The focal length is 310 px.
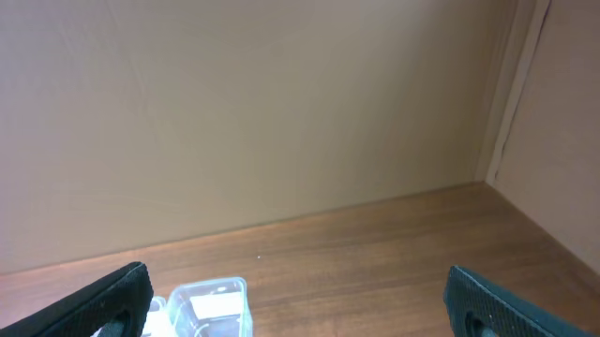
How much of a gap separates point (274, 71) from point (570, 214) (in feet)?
2.074

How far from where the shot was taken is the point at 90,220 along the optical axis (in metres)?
0.695

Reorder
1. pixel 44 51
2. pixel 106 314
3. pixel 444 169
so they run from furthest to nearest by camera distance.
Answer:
pixel 444 169 > pixel 44 51 > pixel 106 314

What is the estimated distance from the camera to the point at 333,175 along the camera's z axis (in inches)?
28.57

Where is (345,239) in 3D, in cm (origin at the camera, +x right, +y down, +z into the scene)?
(11.0, 16.4, 69.6)

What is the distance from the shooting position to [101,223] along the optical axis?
2.304ft

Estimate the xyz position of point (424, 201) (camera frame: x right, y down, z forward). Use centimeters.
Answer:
(32.1, 8.7, 76.8)

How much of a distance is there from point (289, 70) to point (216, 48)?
0.137m

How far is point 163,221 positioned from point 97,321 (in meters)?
0.715

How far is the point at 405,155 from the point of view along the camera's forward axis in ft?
2.379

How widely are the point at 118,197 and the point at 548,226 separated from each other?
3.050ft

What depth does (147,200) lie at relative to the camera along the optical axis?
0.687m

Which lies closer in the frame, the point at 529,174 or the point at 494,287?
the point at 494,287

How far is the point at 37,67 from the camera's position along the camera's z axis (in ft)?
1.674

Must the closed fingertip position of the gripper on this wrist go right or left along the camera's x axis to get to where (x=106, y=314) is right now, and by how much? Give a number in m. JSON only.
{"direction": "left", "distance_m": 0.047}

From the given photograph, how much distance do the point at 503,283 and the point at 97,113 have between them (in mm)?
817

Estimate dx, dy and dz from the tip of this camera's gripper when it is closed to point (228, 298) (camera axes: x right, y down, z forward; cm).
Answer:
(-12.3, 19.9, 44.6)

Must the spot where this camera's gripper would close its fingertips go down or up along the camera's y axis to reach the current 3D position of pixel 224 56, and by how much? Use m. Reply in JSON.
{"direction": "up", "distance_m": 0.234}

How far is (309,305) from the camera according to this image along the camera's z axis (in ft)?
1.864

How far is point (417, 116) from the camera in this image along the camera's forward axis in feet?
2.202

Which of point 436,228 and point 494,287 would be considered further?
point 436,228

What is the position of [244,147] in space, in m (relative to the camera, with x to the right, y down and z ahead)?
(-0.113, -0.043, 0.650)

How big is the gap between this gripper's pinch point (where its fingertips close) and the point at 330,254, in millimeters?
597

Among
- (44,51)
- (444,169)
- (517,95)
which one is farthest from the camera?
(444,169)

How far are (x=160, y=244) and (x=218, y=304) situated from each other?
29.8 centimetres

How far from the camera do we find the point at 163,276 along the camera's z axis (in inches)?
26.46
